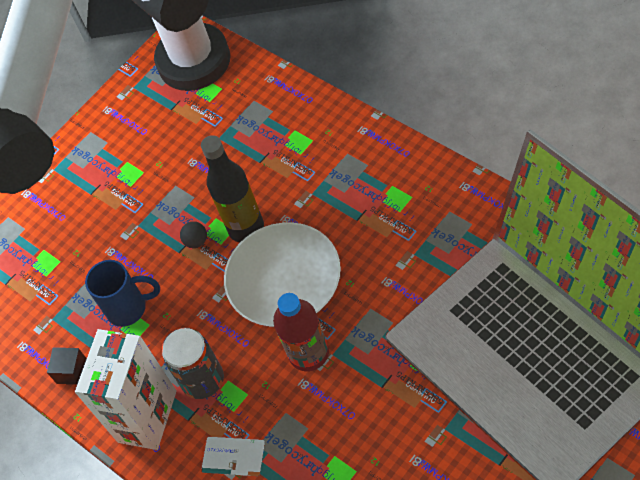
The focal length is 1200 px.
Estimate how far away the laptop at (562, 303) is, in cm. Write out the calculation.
Actual size ≈ 37.0 cm
Opposite edges: (474, 423), (634, 207)
Apparent size = √((634 - 474)² + (423 - 207)²) = 269 px
Distance = focal length · actual size / apparent size = 1200 · 37.0 / 269 = 165.1 cm
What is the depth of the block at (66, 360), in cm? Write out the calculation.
Actual size ≈ 5.3 cm
Opposite edges: (65, 383), (68, 348)
Apparent size = √((68 - 65)² + (383 - 348)²) = 35 px
Distance = focal length · actual size / apparent size = 1200 · 5.3 / 35 = 181.7 cm
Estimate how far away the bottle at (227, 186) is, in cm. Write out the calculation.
Actual size ≈ 5.6 cm
Opposite edges: (211, 194), (246, 179)
Apparent size = √((246 - 211)² + (194 - 179)²) = 38 px
Distance = focal length · actual size / apparent size = 1200 · 5.6 / 38 = 176.8 cm
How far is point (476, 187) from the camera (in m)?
1.880
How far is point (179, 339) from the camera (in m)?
1.697
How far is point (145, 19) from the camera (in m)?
3.227
